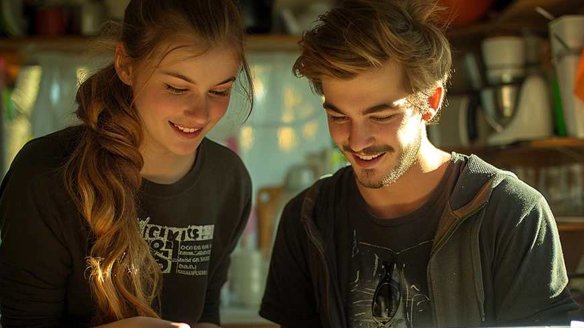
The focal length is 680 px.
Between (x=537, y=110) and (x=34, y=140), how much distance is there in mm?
1799

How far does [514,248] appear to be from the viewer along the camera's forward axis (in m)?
1.31

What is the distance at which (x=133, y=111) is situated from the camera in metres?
1.45

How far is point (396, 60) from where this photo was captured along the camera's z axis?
4.56 feet

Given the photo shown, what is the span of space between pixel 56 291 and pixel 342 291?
1.88 ft

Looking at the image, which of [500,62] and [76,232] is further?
[500,62]

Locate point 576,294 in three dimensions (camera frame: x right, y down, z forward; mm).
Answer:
(944, 434, 2207)

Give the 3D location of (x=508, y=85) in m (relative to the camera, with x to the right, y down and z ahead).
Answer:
(0.84, -0.30, 2.61)

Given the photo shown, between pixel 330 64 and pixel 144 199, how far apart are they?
49 cm

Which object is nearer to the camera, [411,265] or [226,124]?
[411,265]

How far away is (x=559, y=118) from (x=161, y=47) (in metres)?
1.67

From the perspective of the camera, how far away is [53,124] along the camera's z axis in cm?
318

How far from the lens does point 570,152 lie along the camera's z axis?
2.66 meters

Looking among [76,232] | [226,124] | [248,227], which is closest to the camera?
[76,232]

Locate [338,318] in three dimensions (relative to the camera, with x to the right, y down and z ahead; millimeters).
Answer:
(98, 324, 1416)

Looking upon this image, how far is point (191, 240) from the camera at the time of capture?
1510 millimetres

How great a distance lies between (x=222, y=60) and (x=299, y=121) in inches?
72.2

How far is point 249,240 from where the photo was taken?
3189 millimetres

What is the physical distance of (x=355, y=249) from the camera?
147 centimetres

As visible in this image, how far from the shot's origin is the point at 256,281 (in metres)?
3.00

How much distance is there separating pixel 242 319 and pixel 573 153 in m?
1.49

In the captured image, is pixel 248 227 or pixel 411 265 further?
pixel 248 227

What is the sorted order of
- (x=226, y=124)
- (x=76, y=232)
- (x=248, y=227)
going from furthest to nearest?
(x=248, y=227) → (x=226, y=124) → (x=76, y=232)
